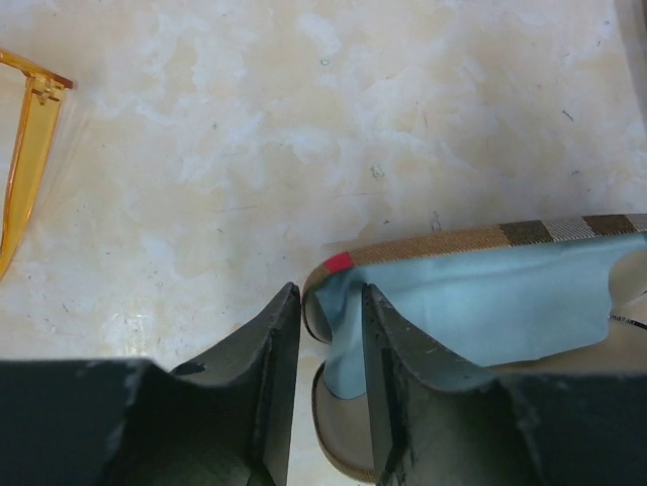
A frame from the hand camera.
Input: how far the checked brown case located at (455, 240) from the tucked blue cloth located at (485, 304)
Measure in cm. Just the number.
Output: 4.0
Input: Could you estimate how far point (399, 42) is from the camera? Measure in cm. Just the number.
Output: 20.2
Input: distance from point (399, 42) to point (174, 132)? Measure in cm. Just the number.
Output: 12.3
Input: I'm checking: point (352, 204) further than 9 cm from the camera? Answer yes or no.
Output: yes
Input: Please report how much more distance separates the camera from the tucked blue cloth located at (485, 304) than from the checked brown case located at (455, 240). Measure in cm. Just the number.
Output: 2.3
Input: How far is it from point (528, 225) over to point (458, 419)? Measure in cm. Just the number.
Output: 11.9
